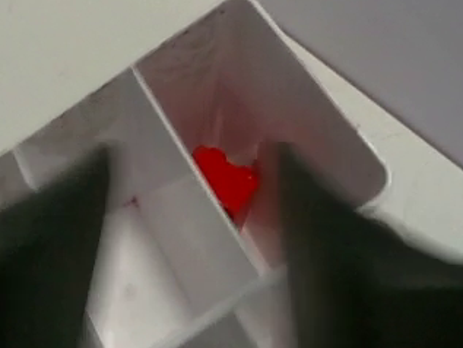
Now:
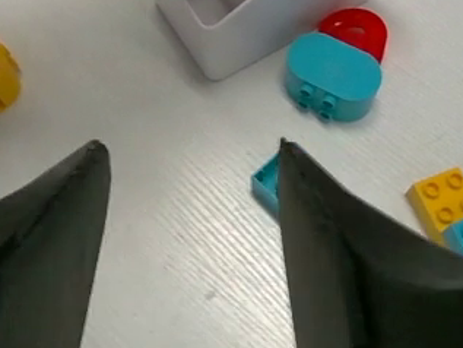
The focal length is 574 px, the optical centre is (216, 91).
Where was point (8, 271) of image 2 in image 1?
on the gripper
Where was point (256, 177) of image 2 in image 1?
out of view
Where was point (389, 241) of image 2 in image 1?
on the gripper
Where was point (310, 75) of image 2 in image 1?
out of view
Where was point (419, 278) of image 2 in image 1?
on the gripper
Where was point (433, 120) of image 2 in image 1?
out of view
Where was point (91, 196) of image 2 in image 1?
on the gripper
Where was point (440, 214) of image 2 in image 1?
out of view
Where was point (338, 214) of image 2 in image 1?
on the gripper
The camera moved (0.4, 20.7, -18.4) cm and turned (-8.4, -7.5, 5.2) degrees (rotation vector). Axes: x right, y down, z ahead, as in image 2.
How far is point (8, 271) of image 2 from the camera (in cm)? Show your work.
Match in image 1: it moves with the camera, so can't triangulate
Estimated depth ≈ 7.6 cm
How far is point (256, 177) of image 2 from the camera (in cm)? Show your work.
Match in image 1: out of view, so can't triangulate
Estimated depth ≈ 35.0 cm
